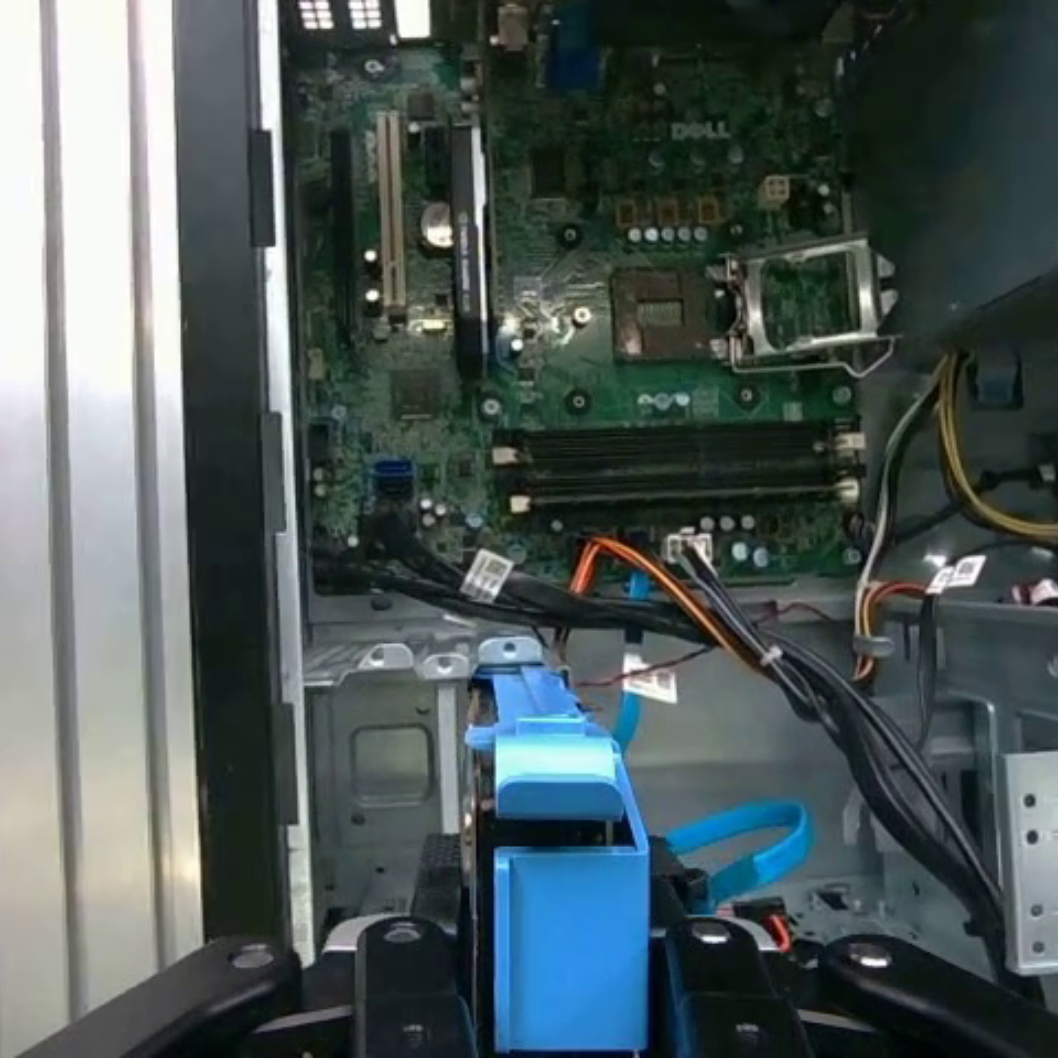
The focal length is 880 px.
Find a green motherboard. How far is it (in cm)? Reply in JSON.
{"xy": [653, 170], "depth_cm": 38.9}
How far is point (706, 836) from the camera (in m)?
0.282
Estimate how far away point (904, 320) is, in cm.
35.8
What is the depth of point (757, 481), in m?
0.377
